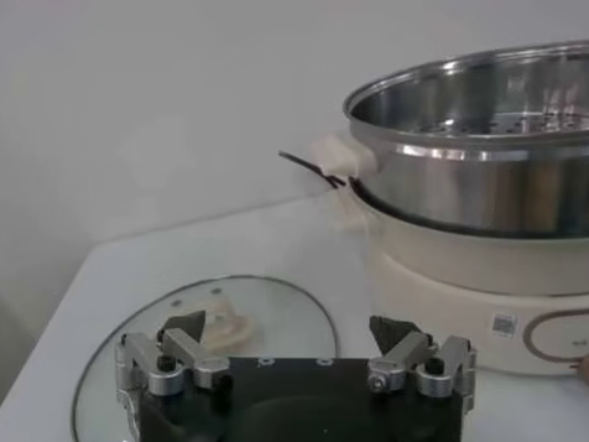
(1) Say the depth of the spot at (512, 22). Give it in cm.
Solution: It's about 64 cm away.
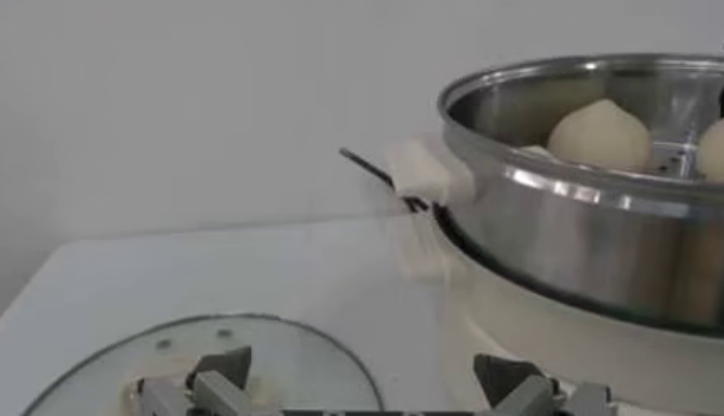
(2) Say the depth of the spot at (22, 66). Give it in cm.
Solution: It's about 58 cm away.
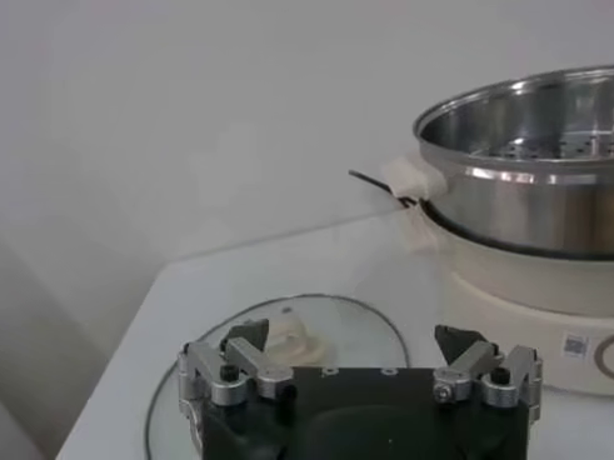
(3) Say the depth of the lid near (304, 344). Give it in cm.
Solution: It's about 43 cm away.
